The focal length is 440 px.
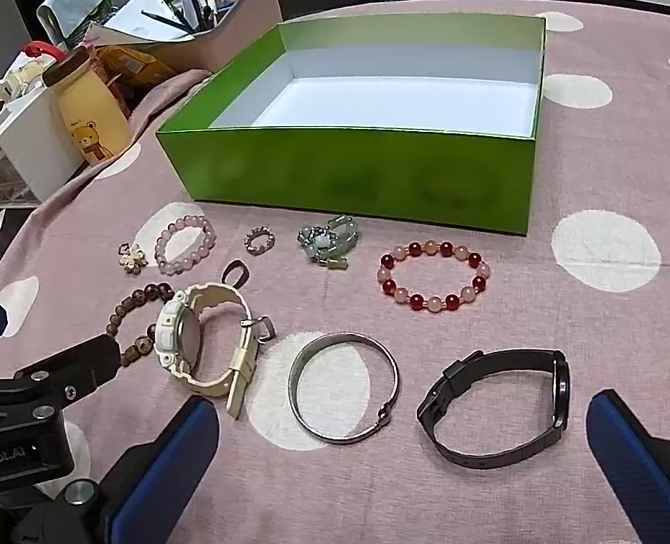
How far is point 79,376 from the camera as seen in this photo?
13.9 centimetres

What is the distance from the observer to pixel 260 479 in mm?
209

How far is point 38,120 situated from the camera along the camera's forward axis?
1.410 feet

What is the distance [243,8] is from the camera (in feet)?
1.785

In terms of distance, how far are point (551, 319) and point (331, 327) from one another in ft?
0.411

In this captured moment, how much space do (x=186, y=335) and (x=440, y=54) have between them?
335mm

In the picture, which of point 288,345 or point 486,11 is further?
point 486,11

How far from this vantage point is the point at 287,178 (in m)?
0.302

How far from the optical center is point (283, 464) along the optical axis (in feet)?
0.691

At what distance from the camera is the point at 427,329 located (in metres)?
0.238

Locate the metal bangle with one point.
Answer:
[343,397]

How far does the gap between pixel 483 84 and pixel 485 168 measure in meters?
0.201

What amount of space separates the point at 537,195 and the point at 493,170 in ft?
0.235

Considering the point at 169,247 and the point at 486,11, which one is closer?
the point at 169,247

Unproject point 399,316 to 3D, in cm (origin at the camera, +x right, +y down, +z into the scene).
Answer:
(3.7, 2.5, 24.8)

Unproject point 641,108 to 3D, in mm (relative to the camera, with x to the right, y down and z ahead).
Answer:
(276, -154, 314)

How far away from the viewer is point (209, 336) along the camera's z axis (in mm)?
275

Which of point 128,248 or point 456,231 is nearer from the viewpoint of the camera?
point 456,231
